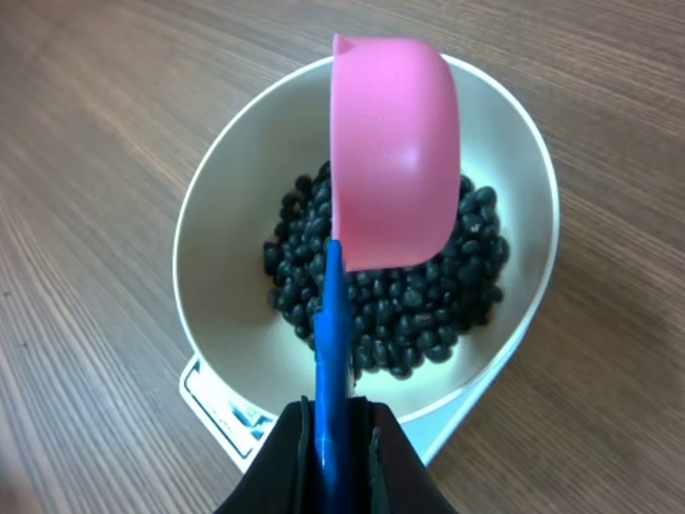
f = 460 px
A string stretched from the spot at pixel (610, 39) to the spot at pixel (625, 439) would measure 228 millimetres.
The photo places the spot at pixel (625, 439) at a depth of 218 millimetres.
The photo places the spot at pixel (49, 240) at a depth of 421 millimetres.
